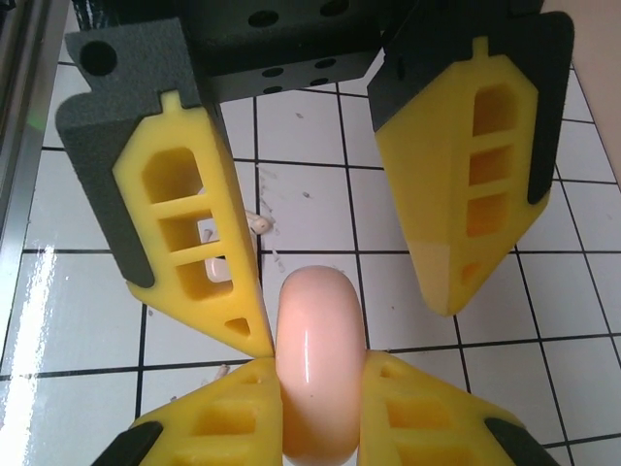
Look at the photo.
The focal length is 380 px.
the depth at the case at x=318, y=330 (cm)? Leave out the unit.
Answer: 8.0
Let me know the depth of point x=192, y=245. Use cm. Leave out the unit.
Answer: 8.6
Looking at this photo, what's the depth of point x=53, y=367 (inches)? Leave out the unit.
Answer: 11.7
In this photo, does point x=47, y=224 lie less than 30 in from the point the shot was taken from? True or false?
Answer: true
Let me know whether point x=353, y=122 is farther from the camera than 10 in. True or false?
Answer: true
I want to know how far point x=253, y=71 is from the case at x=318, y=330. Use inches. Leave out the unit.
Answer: 2.8
